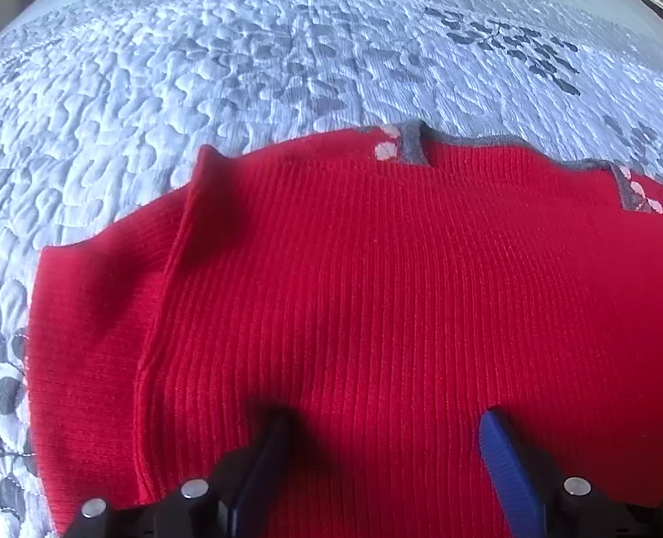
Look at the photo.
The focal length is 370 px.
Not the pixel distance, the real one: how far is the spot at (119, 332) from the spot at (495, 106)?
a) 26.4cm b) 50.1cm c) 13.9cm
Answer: a
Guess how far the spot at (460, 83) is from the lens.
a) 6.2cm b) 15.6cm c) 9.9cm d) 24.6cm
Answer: d
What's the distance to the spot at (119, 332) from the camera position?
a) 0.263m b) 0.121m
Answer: b
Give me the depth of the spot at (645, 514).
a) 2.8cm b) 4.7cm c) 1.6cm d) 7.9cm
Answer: b
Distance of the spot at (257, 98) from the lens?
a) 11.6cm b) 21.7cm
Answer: b
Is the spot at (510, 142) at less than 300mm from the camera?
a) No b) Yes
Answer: b
